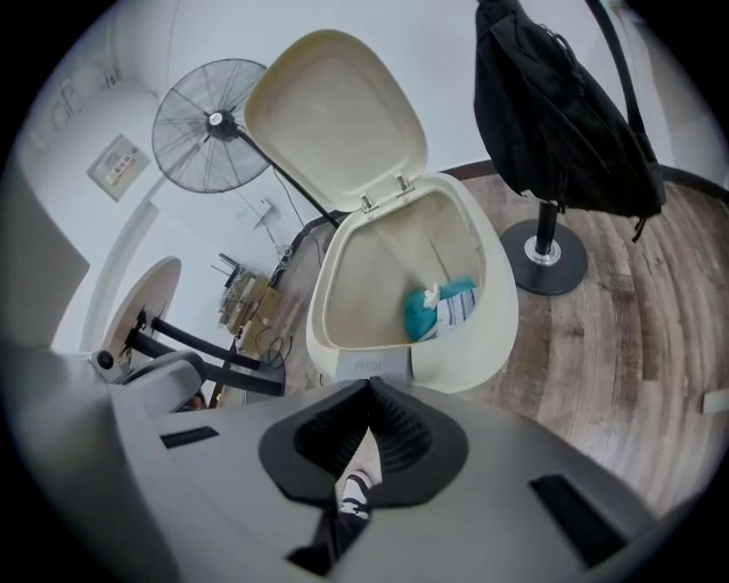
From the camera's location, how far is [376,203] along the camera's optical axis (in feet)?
0.888

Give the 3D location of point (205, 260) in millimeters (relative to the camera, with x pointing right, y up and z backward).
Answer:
(-1519, 304, -1278)

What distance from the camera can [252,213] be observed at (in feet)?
4.825

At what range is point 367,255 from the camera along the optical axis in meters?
0.317

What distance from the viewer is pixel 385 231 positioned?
31.7 centimetres

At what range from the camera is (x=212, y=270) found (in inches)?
52.39

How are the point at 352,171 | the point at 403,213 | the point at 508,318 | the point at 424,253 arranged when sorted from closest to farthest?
1. the point at 508,318
2. the point at 352,171
3. the point at 403,213
4. the point at 424,253

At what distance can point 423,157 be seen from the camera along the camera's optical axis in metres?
0.205

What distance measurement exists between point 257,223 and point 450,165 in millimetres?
1750

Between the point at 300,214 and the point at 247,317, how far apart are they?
1188 millimetres

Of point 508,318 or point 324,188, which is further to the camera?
point 324,188

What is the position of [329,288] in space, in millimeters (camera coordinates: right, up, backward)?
(-52, 5, -247)

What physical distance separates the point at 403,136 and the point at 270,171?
1866 millimetres

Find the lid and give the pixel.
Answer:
(335, 121)

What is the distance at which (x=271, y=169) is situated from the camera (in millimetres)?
1371

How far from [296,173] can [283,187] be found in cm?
167.2

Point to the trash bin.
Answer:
(478, 343)

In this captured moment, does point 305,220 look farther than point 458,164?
Yes

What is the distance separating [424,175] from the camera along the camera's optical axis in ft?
0.744
